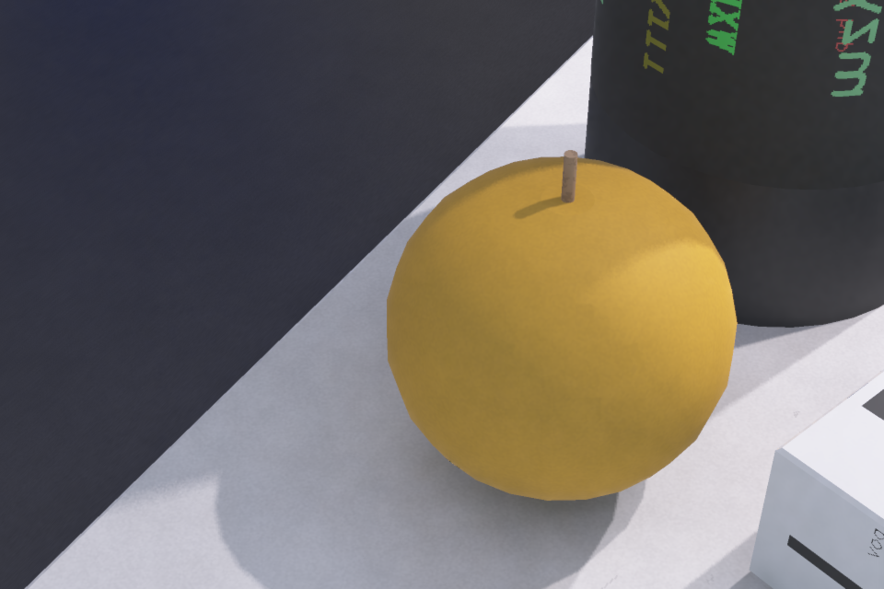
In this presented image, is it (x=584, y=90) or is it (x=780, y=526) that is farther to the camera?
(x=584, y=90)

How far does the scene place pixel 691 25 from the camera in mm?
293

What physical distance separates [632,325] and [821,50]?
76 mm

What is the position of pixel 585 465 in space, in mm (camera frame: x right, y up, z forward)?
(26, -31, 262)

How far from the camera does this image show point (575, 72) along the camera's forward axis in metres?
0.419

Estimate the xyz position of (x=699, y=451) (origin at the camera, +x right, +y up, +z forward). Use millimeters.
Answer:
(55, -33, 304)

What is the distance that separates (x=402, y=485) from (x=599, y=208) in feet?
0.245

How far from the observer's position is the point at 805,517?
0.258m

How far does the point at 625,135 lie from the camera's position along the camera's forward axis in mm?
325

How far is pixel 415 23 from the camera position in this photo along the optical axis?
167.7 centimetres

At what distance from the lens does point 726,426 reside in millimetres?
309

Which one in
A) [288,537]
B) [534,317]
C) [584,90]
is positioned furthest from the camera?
[584,90]

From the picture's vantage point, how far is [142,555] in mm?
283

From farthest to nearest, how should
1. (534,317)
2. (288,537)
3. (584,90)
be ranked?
1. (584,90)
2. (288,537)
3. (534,317)

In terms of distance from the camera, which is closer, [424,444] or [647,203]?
[647,203]

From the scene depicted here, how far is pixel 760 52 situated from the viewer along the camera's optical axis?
0.288 metres

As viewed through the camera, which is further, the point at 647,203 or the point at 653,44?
the point at 653,44

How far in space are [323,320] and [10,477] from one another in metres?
0.874

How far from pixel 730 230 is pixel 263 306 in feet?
3.286

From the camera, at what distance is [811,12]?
0.280 meters

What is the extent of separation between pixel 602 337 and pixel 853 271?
99 mm

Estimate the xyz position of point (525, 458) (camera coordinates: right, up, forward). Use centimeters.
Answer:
(1.5, -3.0, 26.2)
